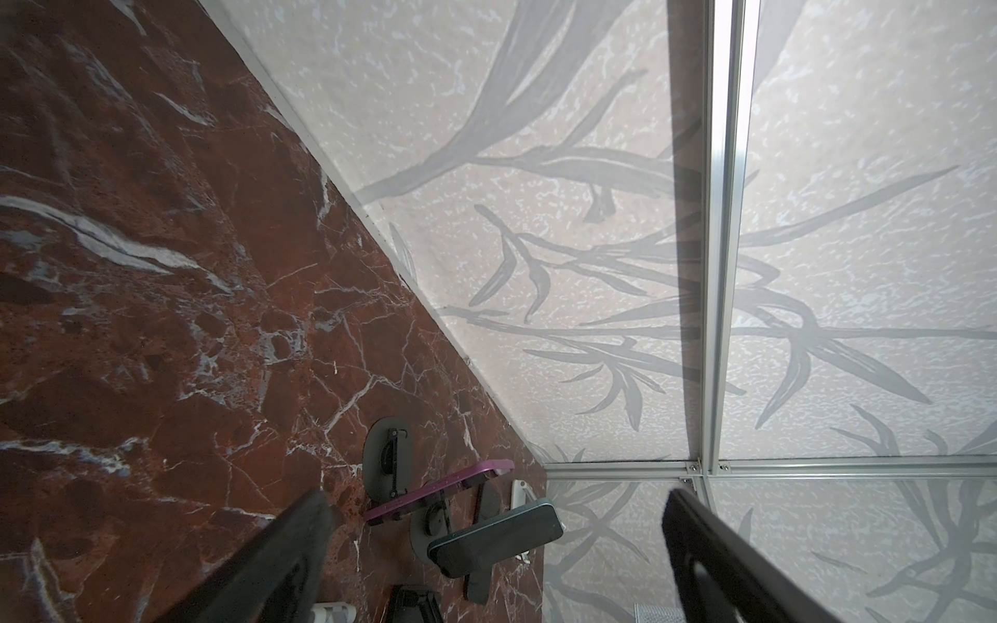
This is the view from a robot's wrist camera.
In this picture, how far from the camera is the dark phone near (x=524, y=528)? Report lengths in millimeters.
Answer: 390
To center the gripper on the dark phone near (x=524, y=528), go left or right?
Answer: right
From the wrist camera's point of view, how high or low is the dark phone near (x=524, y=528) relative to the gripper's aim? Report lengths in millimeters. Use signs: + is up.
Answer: -291
